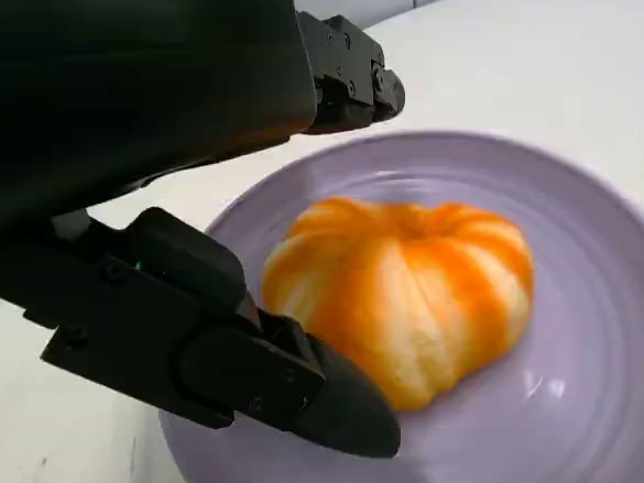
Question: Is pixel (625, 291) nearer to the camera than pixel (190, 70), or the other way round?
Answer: pixel (190, 70)

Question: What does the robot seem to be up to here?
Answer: It seems to be reaching to pick up, or having just put down, the orange and cream-coloured food item.

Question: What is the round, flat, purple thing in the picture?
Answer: A purple plate.

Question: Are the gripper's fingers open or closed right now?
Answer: The gripper is open, with a gap between its two black fingers.

